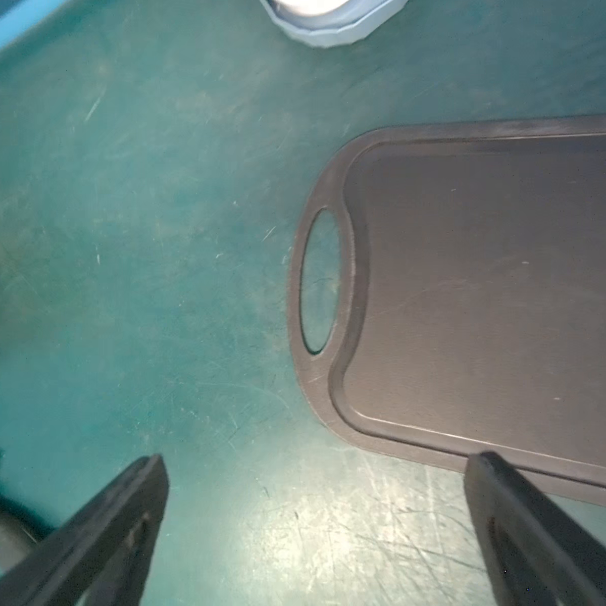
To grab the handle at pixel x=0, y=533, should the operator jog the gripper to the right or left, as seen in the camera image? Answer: left
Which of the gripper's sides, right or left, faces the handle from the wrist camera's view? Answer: left
